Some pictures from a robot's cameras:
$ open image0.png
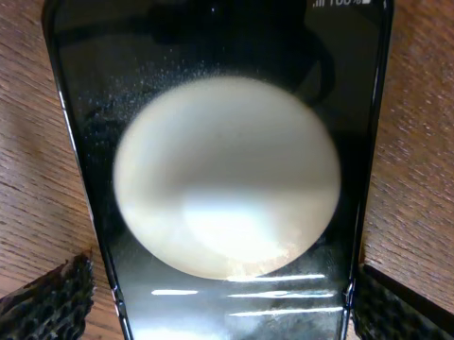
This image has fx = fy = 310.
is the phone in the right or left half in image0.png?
left
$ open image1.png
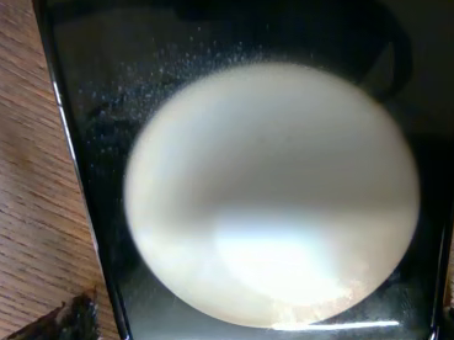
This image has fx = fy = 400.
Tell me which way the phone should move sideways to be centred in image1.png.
right
